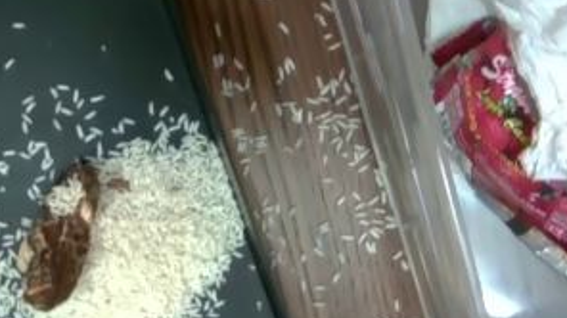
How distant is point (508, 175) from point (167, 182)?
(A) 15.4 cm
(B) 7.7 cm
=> A
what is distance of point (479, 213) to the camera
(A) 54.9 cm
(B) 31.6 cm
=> B
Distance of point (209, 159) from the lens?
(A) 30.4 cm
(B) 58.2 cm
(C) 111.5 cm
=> A
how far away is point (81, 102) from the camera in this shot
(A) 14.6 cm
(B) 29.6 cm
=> B
